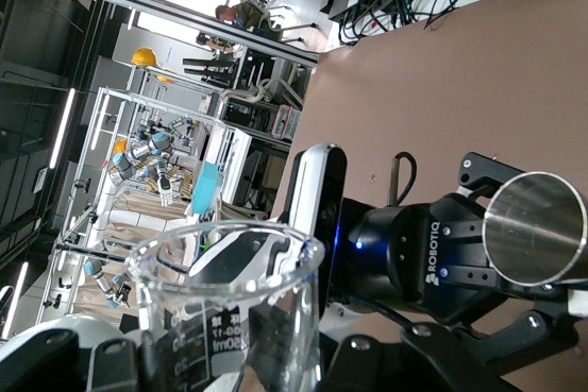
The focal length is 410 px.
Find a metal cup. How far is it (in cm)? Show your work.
Position in the image: (544, 234)
Endpoints: (547, 173), (547, 283)
Size in the image = 283 − 173 = 110 px
Actual size ≈ 5.1 cm
Depth = focal length × actual size ÷ size in the image = 410 × 5.1 ÷ 110 = 19.0 cm
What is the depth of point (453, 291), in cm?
24.3
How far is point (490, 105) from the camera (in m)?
0.546
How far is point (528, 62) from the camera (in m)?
0.501
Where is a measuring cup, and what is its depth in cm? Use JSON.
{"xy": [228, 289], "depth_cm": 9.3}
